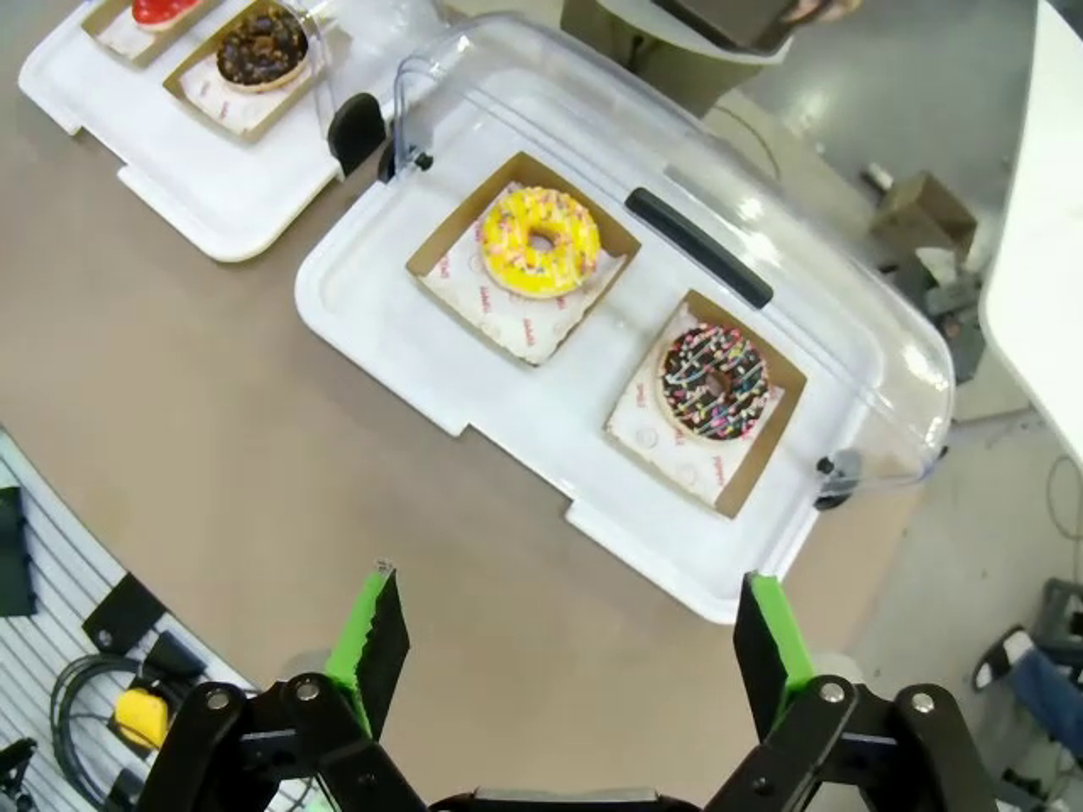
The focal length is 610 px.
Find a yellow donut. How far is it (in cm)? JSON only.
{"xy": [547, 215], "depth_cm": 46.8}
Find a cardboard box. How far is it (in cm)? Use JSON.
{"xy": [679, 452], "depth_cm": 49.0}
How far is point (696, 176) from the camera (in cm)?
33.1
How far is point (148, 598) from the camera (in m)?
0.524
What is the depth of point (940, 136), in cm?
176.1
